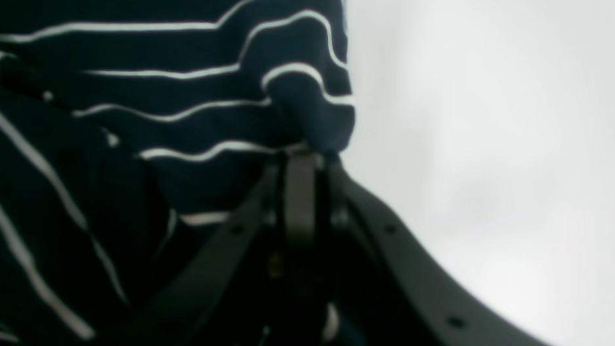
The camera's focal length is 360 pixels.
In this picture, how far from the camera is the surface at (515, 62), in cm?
Maybe 19.3 cm.
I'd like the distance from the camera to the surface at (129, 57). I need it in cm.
Maybe 14.7 cm.
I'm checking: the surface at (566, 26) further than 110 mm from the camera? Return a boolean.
True
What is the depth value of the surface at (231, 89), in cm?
14.3 cm.
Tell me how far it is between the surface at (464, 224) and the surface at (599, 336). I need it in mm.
Approximately 95 mm.
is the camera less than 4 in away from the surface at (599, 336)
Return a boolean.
False
